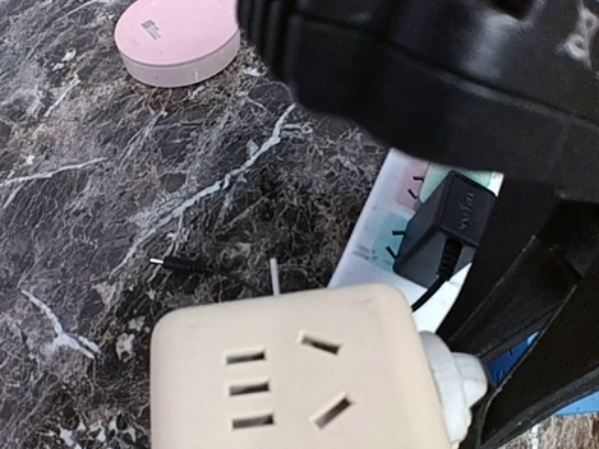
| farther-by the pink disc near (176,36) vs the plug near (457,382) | 8.7 in |
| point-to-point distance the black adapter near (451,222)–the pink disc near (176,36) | 9.5 in |
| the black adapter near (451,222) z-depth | 8.0 in |
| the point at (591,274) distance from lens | 3.0 in |
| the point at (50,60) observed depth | 12.8 in |
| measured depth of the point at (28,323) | 9.2 in |
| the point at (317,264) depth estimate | 10.6 in |
